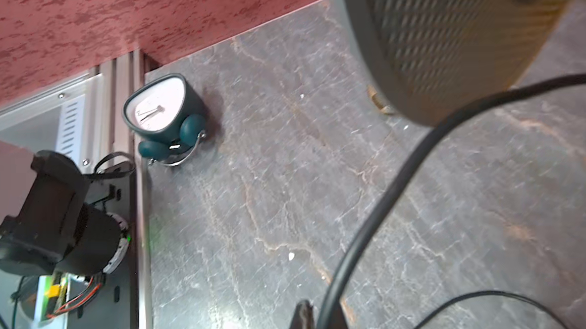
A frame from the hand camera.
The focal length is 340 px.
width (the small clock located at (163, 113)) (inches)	3.3
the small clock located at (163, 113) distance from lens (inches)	16.0
